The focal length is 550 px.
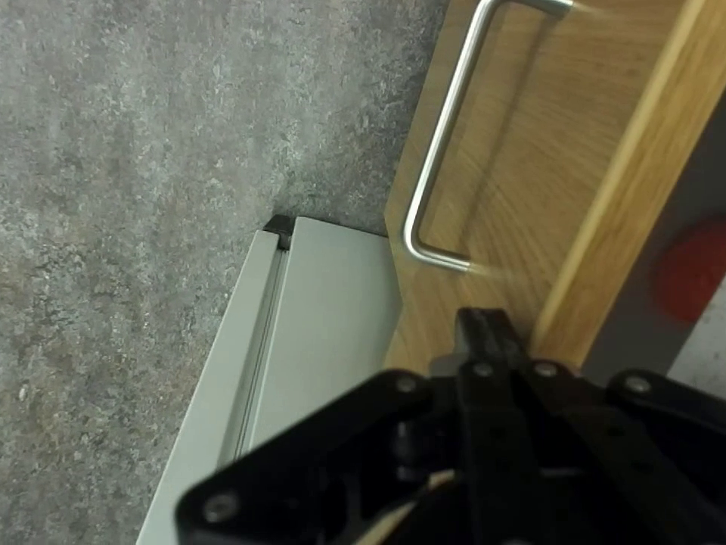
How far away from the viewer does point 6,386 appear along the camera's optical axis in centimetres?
118.7

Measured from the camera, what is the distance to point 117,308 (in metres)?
1.117

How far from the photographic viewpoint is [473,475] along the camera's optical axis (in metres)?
0.086

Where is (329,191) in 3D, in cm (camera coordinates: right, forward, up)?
(-6.2, 103.6, 15.2)

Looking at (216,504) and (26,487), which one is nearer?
(216,504)

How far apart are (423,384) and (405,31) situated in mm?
922

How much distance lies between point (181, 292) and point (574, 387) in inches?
41.93

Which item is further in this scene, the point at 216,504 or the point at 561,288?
the point at 561,288

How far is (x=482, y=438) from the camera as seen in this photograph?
3.74 inches

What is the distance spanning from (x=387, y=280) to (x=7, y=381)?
2.885 ft

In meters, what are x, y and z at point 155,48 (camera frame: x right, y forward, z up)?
(-0.345, 0.934, 0.373)

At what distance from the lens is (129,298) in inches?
43.66

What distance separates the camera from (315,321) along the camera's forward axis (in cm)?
66.5

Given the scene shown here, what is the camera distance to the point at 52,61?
942 mm

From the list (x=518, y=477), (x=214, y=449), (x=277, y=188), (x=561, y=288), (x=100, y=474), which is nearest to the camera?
(x=518, y=477)

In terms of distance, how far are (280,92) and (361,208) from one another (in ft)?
0.821

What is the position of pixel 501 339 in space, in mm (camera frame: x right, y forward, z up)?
(36, 144, -18)

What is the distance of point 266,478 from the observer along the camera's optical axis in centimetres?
9.3

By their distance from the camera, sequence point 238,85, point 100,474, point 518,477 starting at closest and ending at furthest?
point 518,477 < point 238,85 < point 100,474

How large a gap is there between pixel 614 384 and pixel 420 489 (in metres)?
0.049

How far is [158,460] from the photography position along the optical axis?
1244mm

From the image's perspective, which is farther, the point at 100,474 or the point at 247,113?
the point at 100,474

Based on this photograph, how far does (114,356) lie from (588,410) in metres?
1.199
